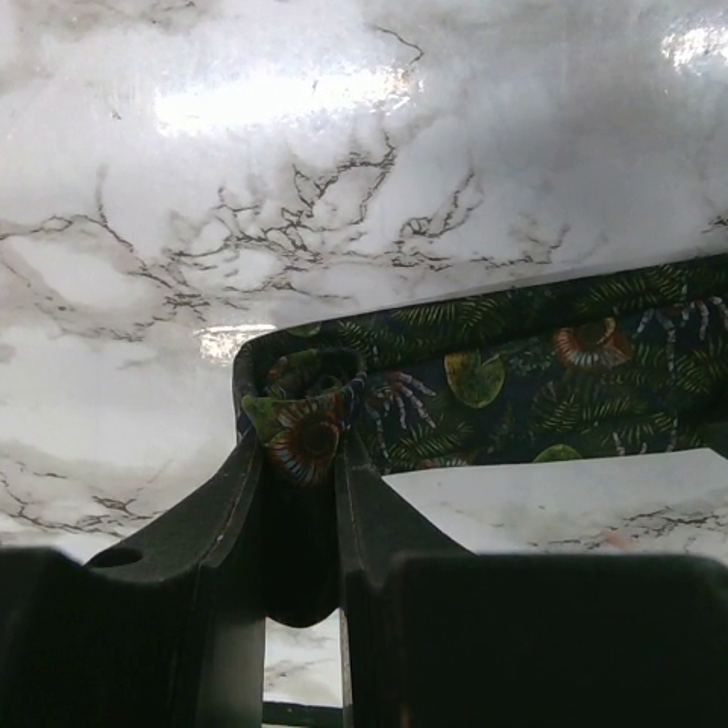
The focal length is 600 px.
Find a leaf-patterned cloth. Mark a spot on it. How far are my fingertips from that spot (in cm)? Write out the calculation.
Where the fingertips would meet: at (304, 446), depth ≈ 14.9 cm
Leaf-patterned cloth: at (604, 364), depth ≈ 17.5 cm
Ahead = object depth − fingertip depth = 17.5 − 14.9 = 2.6 cm
Right of the fingertips ≈ 8.7 cm
Down from the fingertips ≈ -2.1 cm
Distance = √(ahead² + right² + down²) = √(2.6² + 8.7² + (-2.1)²) = 9.3 cm
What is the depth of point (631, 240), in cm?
17.2
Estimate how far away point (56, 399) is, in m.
0.221
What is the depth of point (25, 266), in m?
0.203
